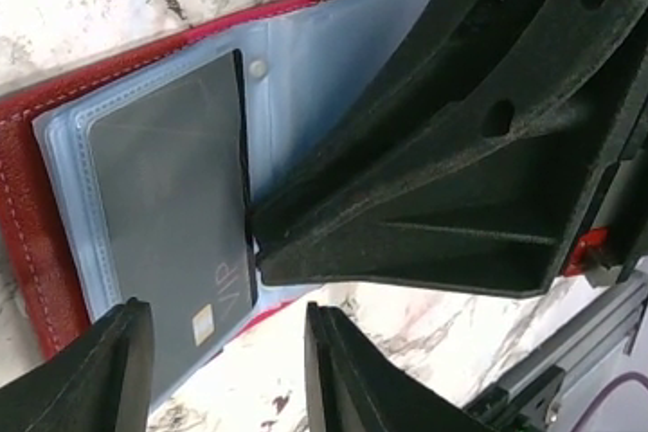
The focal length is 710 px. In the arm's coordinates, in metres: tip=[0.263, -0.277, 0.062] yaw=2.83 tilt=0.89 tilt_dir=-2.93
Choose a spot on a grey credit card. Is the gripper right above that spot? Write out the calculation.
Grey credit card: at (168, 152)
Going straight down, the gripper lands at: (122, 262)
Gap right in the picture ≈ 0.016 m
Gap up in the picture ≈ 0.024 m
Picture right, in the arm's axes = (cos(yaw), sin(yaw)) = (cos(2.83), sin(2.83)) = (-0.952, 0.307)
Picture up, in the arm's axes = (-sin(yaw), cos(yaw)) = (-0.307, -0.952)
Move = gap right × picture right + gap up × picture up = 0.016 × (-0.952, 0.307) + 0.024 × (-0.307, -0.952) = (-0.023, -0.018) m
New position = tip + move = (0.263, -0.277) + (-0.023, -0.018) = (0.240, -0.295) m
Length of the move = √((-0.023)² + (-0.018)²) = 0.029 m
Lined up (within 0.02 m)? 0.029 ≥ 0.02, so no
